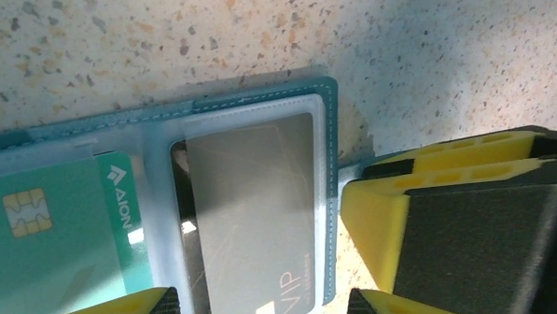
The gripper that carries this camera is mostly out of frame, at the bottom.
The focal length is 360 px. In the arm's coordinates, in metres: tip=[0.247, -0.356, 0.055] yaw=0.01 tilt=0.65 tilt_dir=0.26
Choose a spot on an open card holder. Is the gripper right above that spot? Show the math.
Open card holder: at (328, 192)
Where the gripper would land: (202, 251)
Error right in the image ≈ 0.059 m
Error up in the image ≈ 0.006 m
Image right, in the arm's axes = (cos(yaw), sin(yaw)) = (cos(0.01), sin(0.01)) = (1.000, 0.010)
Image up, in the arm's axes = (-sin(yaw), cos(yaw)) = (-0.010, 1.000)
Move = error right × image right + error up × image up = 0.059 × (1.000, 0.010) + 0.006 × (-0.010, 1.000) = (0.059, 0.007) m
Target = tip + move = (0.247, -0.356) + (0.059, 0.007) = (0.306, -0.349) m
Length of the move = √(0.059² + 0.007²) = 0.059 m
Lined up (within 0.02 m)? 0.059 ≥ 0.02, so no
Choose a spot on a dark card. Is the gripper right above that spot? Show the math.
Dark card: at (241, 183)
Where the gripper would land: (202, 251)
Error right in the image ≈ 0.015 m
Error up in the image ≈ 0.020 m
Image right, in the arm's axes = (cos(yaw), sin(yaw)) = (cos(0.01), sin(0.01)) = (1.000, 0.010)
Image up, in the arm's axes = (-sin(yaw), cos(yaw)) = (-0.010, 1.000)
Move = error right × image right + error up × image up = 0.015 × (1.000, 0.010) + 0.020 × (-0.010, 1.000) = (0.015, 0.020) m
Target = tip + move = (0.247, -0.356) + (0.015, 0.020) = (0.262, -0.336) m
Length of the move = √(0.015² + 0.020²) = 0.025 m
Lined up (within 0.02 m)? 0.025 ≥ 0.02, so no
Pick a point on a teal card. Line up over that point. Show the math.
Teal card: at (43, 249)
Where the gripper would land: (202, 251)
Error right in the image ≈ -0.044 m
Error up in the image ≈ 0.015 m
Image right, in the arm's axes = (cos(yaw), sin(yaw)) = (cos(0.01), sin(0.01)) = (1.000, 0.010)
Image up, in the arm's axes = (-sin(yaw), cos(yaw)) = (-0.010, 1.000)
Move = error right × image right + error up × image up = -0.044 × (1.000, 0.010) + 0.015 × (-0.010, 1.000) = (-0.044, 0.015) m
Target = tip + move = (0.247, -0.356) + (-0.044, 0.015) = (0.203, -0.341) m
Length of the move = √((-0.044)² + 0.015²) = 0.046 m
Lined up before moving (within 0.02 m)? 0.046 ≥ 0.02, so no
